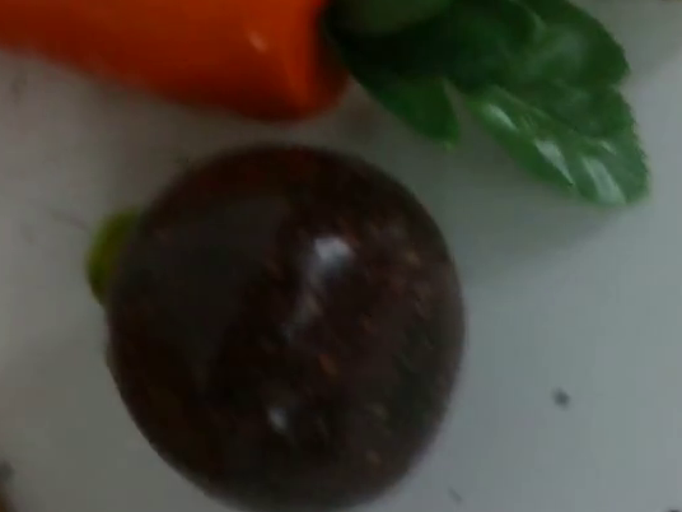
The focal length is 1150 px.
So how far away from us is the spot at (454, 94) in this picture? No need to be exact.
Maybe 235 millimetres.
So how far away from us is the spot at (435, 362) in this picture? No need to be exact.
Maybe 202 millimetres.
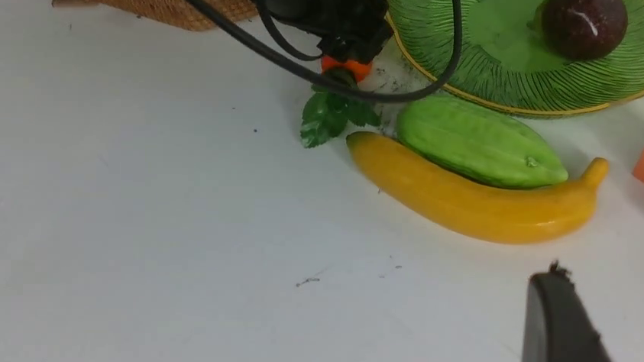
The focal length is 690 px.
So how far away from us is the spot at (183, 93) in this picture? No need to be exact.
Maybe 584 millimetres.
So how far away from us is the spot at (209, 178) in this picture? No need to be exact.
Maybe 537 millimetres.
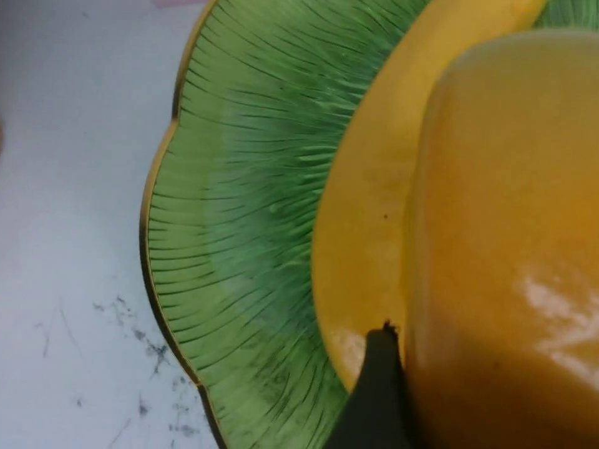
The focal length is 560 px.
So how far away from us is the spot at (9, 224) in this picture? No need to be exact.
Maybe 269 millimetres.
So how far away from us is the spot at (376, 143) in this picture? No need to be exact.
Maybe 156 millimetres.
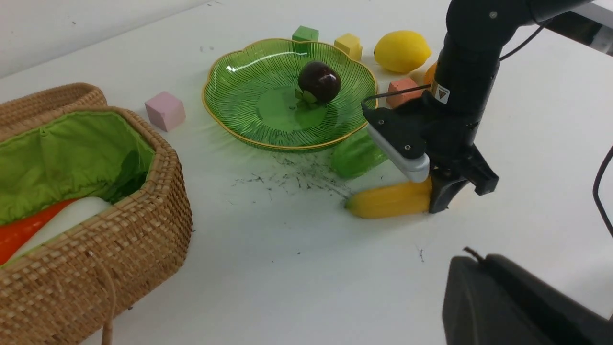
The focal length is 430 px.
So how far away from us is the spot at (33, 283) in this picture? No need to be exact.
Maybe 315 millimetres.
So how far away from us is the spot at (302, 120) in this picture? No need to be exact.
Maybe 604 millimetres.
